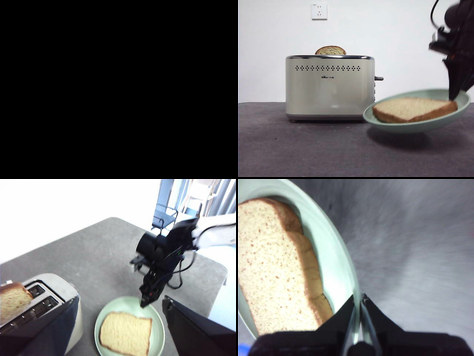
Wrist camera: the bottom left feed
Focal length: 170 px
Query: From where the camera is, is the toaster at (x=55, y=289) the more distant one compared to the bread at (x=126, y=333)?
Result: no
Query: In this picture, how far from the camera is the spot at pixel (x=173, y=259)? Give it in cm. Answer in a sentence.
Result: The depth of the spot at pixel (x=173, y=259) is 41.1 cm.
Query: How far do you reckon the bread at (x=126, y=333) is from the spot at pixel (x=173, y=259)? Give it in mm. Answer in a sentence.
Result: A straight line from the bread at (x=126, y=333) to the spot at pixel (x=173, y=259) would be 267 mm long.
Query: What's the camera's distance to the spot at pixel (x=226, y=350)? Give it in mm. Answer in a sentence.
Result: The camera is separated from the spot at pixel (x=226, y=350) by 65 mm.
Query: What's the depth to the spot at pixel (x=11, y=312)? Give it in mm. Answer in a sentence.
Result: Relative to the camera, the spot at pixel (x=11, y=312) sits at a depth of 368 mm.
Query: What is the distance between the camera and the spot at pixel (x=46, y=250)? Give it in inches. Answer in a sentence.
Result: The depth of the spot at pixel (x=46, y=250) is 32.7 in.
